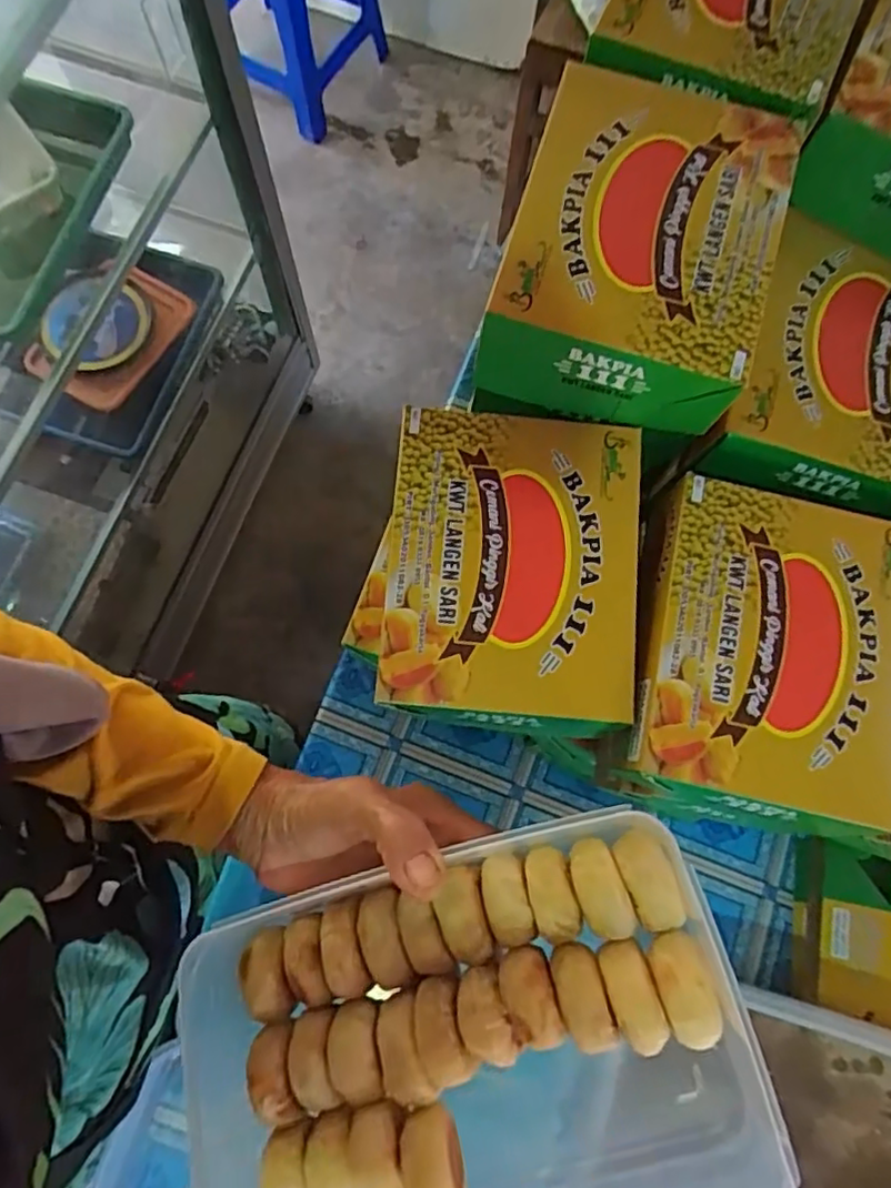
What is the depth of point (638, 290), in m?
0.31
